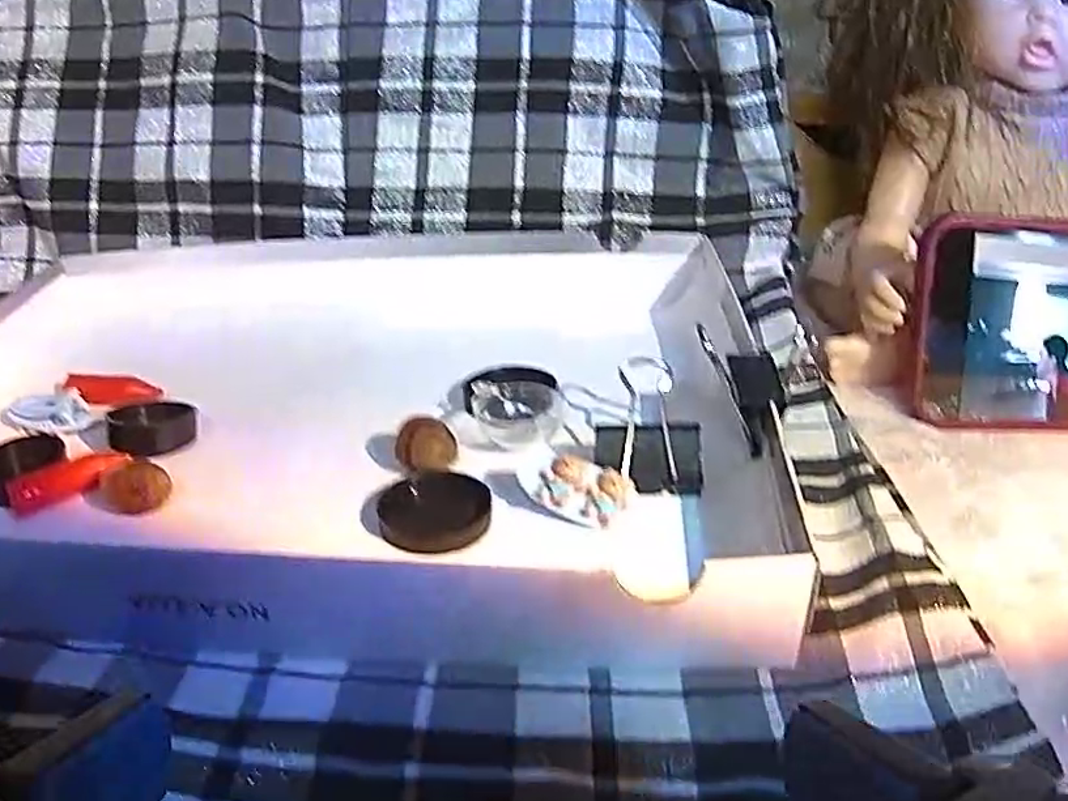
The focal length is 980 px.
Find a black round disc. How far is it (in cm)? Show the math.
Position in the image: (434, 510)
Edges: (375, 513), (490, 513)
Size in pixels = 490 - 375 = 115 px
Actual size ≈ 3.4 cm
Depth = focal length × actual size / size in pixels = 980 × 3.4 / 115 = 29.0 cm
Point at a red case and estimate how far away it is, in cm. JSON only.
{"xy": [957, 221], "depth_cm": 31.0}
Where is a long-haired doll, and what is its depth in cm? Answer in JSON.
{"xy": [1001, 43], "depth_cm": 32.8}
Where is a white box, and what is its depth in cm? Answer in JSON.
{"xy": [303, 350], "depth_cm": 39.3}
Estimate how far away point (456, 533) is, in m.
0.276
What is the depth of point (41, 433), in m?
0.326
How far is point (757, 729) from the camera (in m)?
0.214
